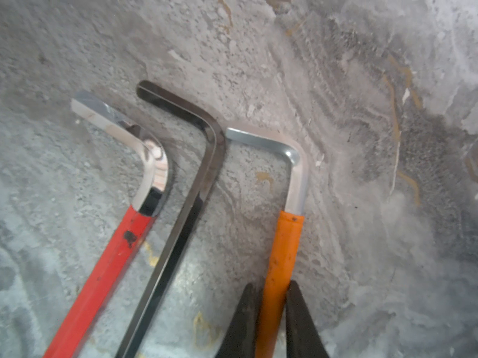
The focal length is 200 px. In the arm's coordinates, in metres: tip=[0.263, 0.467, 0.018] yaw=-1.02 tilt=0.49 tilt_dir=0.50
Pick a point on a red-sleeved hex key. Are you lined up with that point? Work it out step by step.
Red-sleeved hex key: pixel (109, 267)
Going straight down, the gripper lands at: (264, 294)
Error right in the image ≈ -0.066 m
Error up in the image ≈ 0.016 m
Image right, in the arm's axes = (cos(yaw), sin(yaw)) = (cos(-1.02), sin(-1.02)) = (0.523, -0.852)
Image up, in the arm's axes = (-sin(yaw), cos(yaw)) = (0.852, 0.523)
Move = error right × image right + error up × image up = -0.066 × (0.523, -0.852) + 0.016 × (0.852, 0.523) = (-0.021, 0.065) m
New position = tip + move = (0.263, 0.467) + (-0.021, 0.065) = (0.242, 0.532) m
Distance to move = √((-0.021)² + 0.065²) = 0.068 m
Lined up (within 0.02 m)? 0.068 ≥ 0.02, so no
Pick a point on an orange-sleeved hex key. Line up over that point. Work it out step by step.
Orange-sleeved hex key: pixel (282, 251)
Going straight down, the gripper lands at: (264, 294)
Error right in the image ≈ 0.008 m
Error up in the image ≈ 0.021 m
Image right, in the arm's axes = (cos(yaw), sin(yaw)) = (cos(-1.02), sin(-1.02)) = (0.523, -0.852)
Image up, in the arm's axes = (-sin(yaw), cos(yaw)) = (0.852, 0.523)
Move = error right × image right + error up × image up = 0.008 × (0.523, -0.852) + 0.021 × (0.852, 0.523) = (0.022, 0.004) m
New position = tip + move = (0.263, 0.467) + (0.022, 0.004) = (0.285, 0.471) m
Distance to move = √(0.022² + 0.004²) = 0.022 m
Lined up already (within 0.02 m)? 0.022 ≥ 0.02, so no
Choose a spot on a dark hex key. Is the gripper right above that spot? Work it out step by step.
Dark hex key: pixel (178, 226)
Going straight down, the gripper lands at: (264, 294)
Error right in the image ≈ -0.039 m
Error up in the image ≈ 0.030 m
Image right, in the arm's axes = (cos(yaw), sin(yaw)) = (cos(-1.02), sin(-1.02)) = (0.523, -0.852)
Image up, in the arm's axes = (-sin(yaw), cos(yaw)) = (0.852, 0.523)
Move = error right × image right + error up × image up = -0.039 × (0.523, -0.852) + 0.030 × (0.852, 0.523) = (0.005, 0.049) m
New position = tip + move = (0.263, 0.467) + (0.005, 0.049) = (0.268, 0.516) m
Distance to move = √(0.005² + 0.049²) = 0.049 m
Lined up (within 0.02 m)? 0.049 ≥ 0.02, so no
